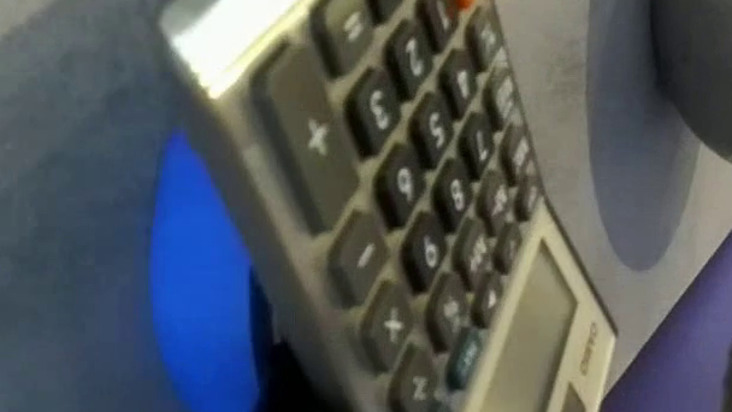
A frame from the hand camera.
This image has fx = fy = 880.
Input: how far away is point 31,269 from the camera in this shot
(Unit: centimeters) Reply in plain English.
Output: The camera sees point 31,269 at a depth of 14.2 cm.
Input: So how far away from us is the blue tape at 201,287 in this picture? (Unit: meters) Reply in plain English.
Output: The blue tape at 201,287 is at a depth of 0.149 m.
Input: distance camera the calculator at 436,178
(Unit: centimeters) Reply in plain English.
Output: In camera coordinates, the calculator at 436,178 has a depth of 15.0 cm.
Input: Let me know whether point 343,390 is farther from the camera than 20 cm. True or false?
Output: False.
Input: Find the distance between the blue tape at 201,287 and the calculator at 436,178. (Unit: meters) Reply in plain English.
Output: The estimated distance from the calculator at 436,178 to the blue tape at 201,287 is 0.044 m.
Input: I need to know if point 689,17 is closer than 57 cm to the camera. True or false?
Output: True.
